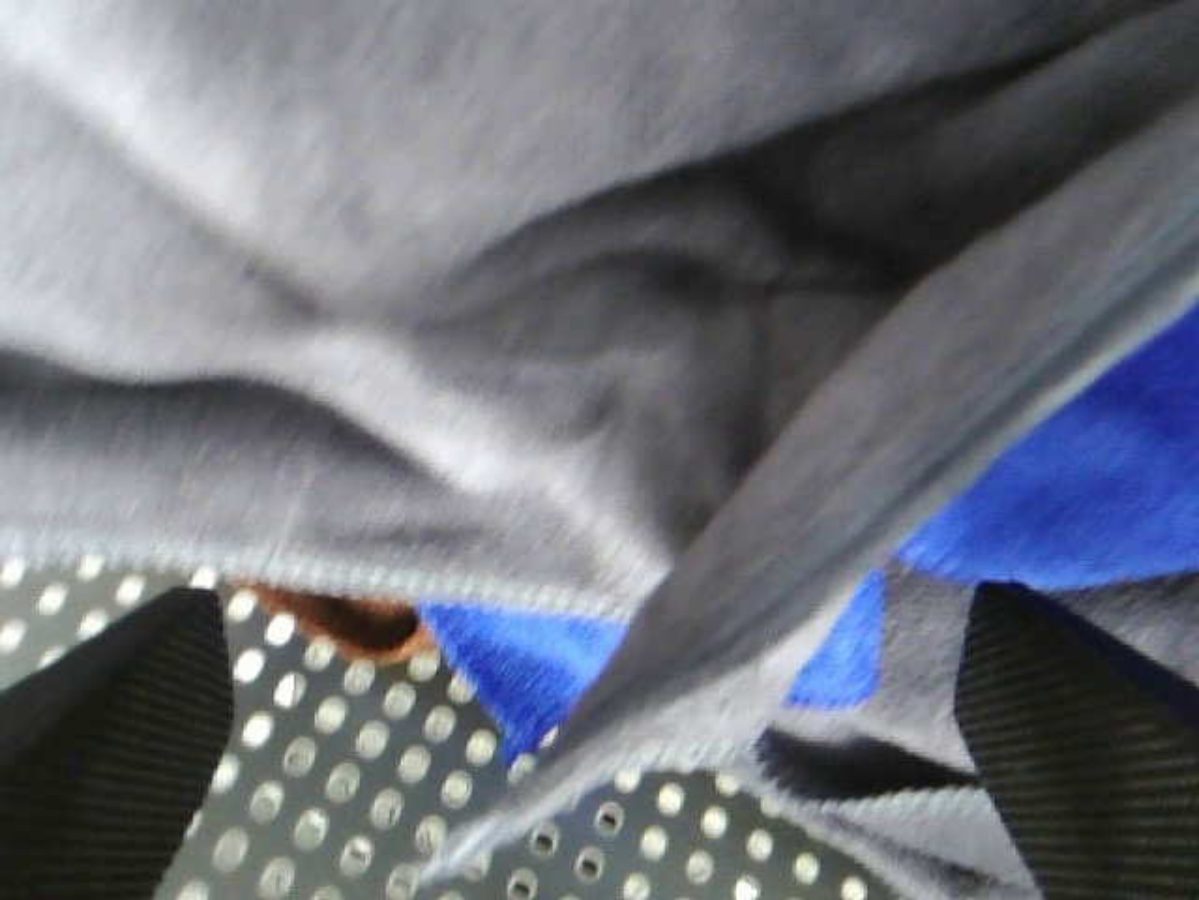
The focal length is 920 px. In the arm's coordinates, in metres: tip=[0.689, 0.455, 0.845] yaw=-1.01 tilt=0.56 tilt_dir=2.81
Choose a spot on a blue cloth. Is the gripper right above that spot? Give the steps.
Blue cloth: pixel (1087, 488)
Spot straight below the gripper: (595, 652)
Error right in the image: about 0.052 m
Error up in the image: about 0.013 m
Image right, in the arm's axes = (cos(yaw), sin(yaw)) = (cos(-1.01), sin(-1.01)) = (0.532, -0.847)
Image up, in the arm's axes = (-sin(yaw), cos(yaw)) = (0.847, 0.532)
Move = error right * image right + error up * image up = 0.052 * (0.532, -0.847) + 0.013 * (0.847, 0.532) = (0.039, -0.037) m
Goal = tip + move = (0.689, 0.455) + (0.039, -0.037) = (0.728, 0.418) m
Distance to move = sqrt(0.039^2 + (-0.037)^2) = 0.054 m
Lined up (within 0.02 m)? 0.054 >= 0.02, so no
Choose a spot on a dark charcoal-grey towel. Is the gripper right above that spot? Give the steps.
Dark charcoal-grey towel: pixel (471, 319)
Spot straight below the gripper: (595, 652)
Error right in the image: about -0.026 m
Error up in the image: about 0.034 m
Image right, in the arm's axes = (cos(yaw), sin(yaw)) = (cos(-1.01), sin(-1.01)) = (0.532, -0.847)
Image up, in the arm's axes = (-sin(yaw), cos(yaw)) = (0.847, 0.532)
Move = error right * image right + error up * image up = -0.026 * (0.532, -0.847) + 0.034 * (0.847, 0.532) = (0.015, 0.040) m
Goal = tip + move = (0.689, 0.455) + (0.015, 0.040) = (0.704, 0.495) m
Distance to move = sqrt(0.015^2 + 0.040^2) = 0.043 m
Lined up (within 0.02 m)? 0.043 >= 0.02, so no
